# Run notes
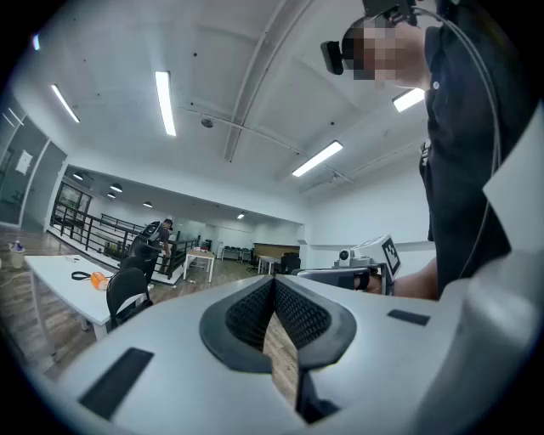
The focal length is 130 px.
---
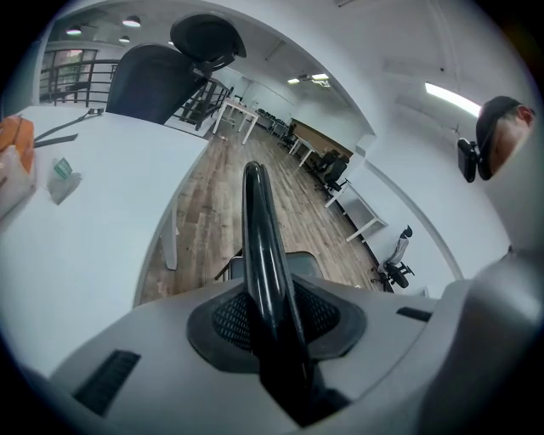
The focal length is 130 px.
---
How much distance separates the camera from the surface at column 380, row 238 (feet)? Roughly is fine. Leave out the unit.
8

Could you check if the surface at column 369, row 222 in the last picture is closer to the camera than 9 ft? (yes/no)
yes

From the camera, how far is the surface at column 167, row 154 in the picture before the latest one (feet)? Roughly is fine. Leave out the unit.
9

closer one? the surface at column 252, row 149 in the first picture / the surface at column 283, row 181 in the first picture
surface at column 252, row 149 in the first picture

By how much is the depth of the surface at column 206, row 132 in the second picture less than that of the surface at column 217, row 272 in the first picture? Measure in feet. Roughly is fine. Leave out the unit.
8

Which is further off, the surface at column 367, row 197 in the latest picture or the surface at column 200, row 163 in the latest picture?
surface at column 367, row 197 in the latest picture

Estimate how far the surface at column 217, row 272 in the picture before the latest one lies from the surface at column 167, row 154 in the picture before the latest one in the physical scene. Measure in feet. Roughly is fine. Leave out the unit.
14

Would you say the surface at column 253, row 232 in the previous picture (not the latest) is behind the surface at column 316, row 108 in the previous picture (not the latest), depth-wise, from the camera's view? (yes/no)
yes

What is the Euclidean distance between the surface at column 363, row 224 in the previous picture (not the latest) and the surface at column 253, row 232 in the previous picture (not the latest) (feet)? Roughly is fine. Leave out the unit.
16

